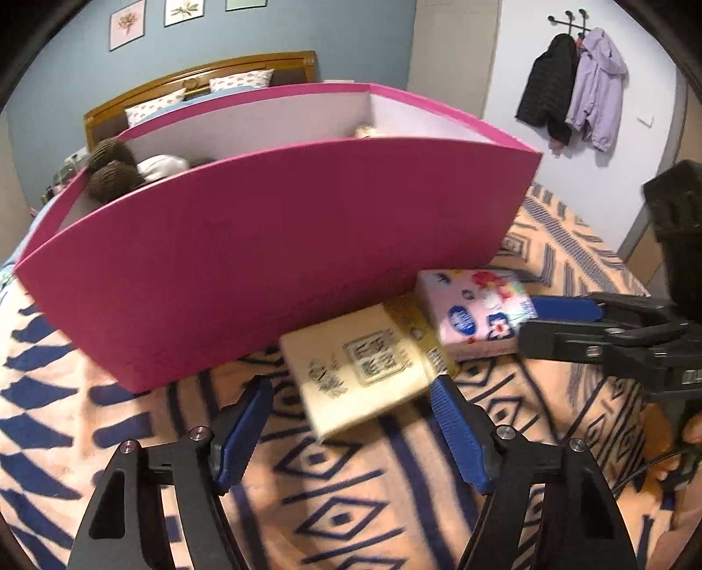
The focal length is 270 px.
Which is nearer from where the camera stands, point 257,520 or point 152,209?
point 152,209

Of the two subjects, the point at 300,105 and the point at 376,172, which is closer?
the point at 376,172

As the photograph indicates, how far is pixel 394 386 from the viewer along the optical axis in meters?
0.12

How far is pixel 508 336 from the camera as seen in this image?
13.3 centimetres

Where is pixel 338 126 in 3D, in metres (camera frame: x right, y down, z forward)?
(-0.017, -0.225, 0.276)

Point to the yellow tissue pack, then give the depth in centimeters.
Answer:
(360, 368), 12.1 centimeters

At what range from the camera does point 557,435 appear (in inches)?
4.71

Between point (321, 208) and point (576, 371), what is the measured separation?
0.667 ft

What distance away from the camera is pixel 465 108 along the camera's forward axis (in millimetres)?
1340

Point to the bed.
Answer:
[110,421]

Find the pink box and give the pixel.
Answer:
[281,259]

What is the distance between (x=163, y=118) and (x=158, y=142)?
0.090 feet

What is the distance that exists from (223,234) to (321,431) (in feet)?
0.28

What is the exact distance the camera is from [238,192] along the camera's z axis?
0.243ft

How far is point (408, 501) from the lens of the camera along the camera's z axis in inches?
3.98

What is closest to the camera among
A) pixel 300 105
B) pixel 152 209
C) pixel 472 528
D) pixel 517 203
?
pixel 152 209

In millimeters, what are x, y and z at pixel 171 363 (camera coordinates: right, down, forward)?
(-94, 28, 115)

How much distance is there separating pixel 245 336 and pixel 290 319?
0.083 ft

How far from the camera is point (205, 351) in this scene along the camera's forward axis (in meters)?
0.12

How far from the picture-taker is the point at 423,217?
0.12 metres
